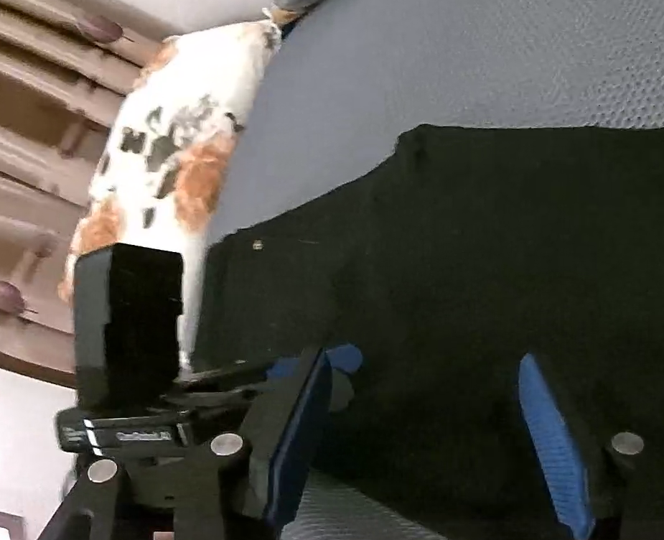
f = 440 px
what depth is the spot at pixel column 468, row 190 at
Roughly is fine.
Approx. 25 centimeters
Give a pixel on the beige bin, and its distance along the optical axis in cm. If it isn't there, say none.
none
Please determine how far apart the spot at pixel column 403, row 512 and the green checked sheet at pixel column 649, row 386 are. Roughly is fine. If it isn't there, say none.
none
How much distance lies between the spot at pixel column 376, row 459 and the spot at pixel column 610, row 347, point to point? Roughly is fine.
Approx. 15 centimeters
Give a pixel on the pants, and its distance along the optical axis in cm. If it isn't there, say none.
column 641, row 296, 15 centimeters
